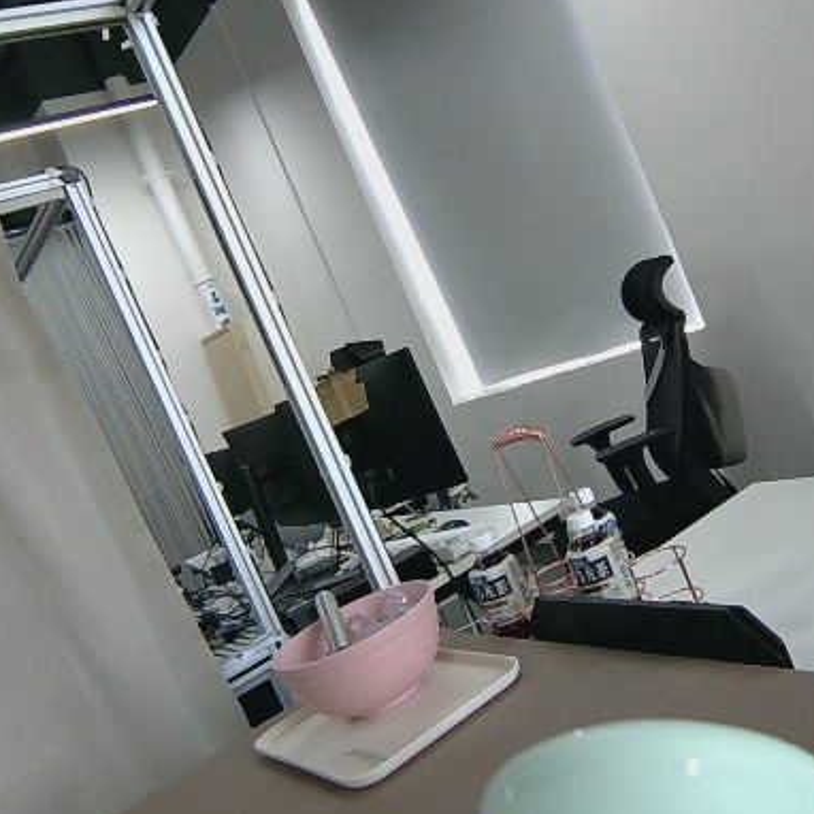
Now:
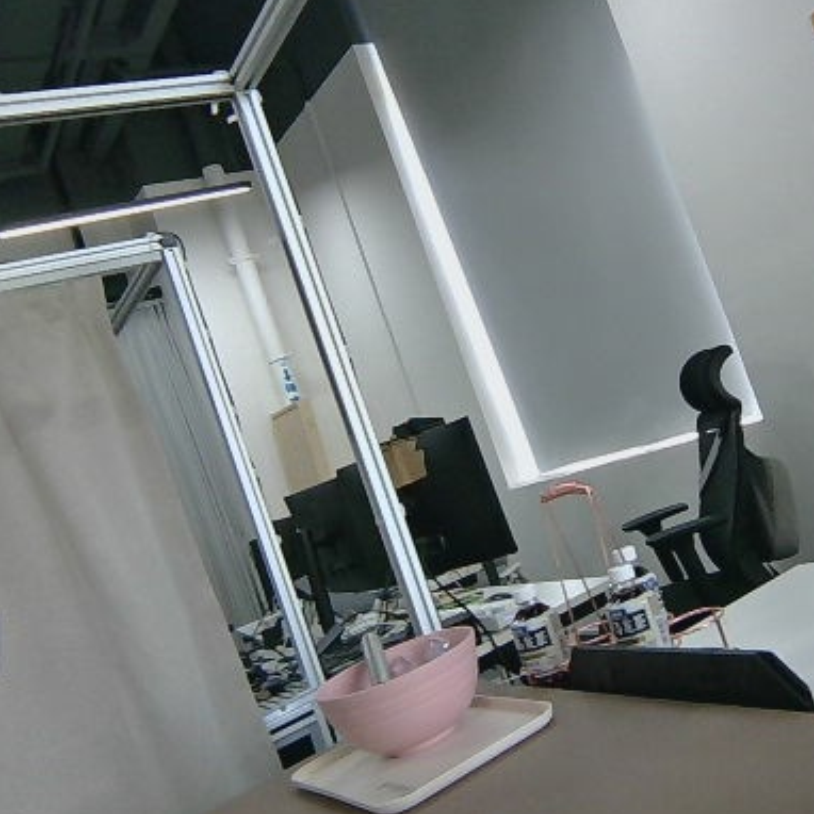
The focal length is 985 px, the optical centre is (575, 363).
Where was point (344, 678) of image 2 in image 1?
[300, 643]
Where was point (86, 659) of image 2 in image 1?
[27, 624]
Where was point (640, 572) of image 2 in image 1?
[598, 513]
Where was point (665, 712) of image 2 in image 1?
[637, 667]
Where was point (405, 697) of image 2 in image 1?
[366, 663]
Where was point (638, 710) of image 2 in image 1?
[608, 664]
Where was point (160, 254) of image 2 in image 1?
[63, 191]
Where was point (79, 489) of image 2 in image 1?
[2, 449]
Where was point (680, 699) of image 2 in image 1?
[651, 652]
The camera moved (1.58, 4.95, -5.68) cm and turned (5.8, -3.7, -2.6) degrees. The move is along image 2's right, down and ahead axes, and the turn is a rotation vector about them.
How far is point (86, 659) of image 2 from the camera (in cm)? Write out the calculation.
Match in image 1: (27, 624)
Lens distortion: small
With the camera's turn undone = (27, 624) rotated by (-5.8, 3.7, 2.6) degrees = (79, 699)
Shift in y = 699 - 659 = 40 px
Pixels from centre = 699 - 363 = 336 px
Depth = (focal length × move down - pixels from centre × move ahead) / shift = (985 × 4.95 - 336 × (-5.68)) / 40 = (4875.75 - (-1908.48)) / 40 = 6784.23 / 40 = 169.6 cm
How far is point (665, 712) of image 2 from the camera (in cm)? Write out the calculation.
Match in image 1: (637, 667)
Lens distortion: small
With the camera's turn undone = (637, 667) rotated by (-5.8, 3.7, 2.6) degrees = (688, 786)
Shift in y = 786 - 712 = 74 px
Pixels from centre = 786 - 363 = 423 px
Depth = (focal length × move down - pixels from centre × move ahead) / shift = (985 × 4.95 - 423 × (-5.68)) / 74 = (4875.75 - (-2402.64)) / 74 = 7278.39 / 74 = 98.4 cm
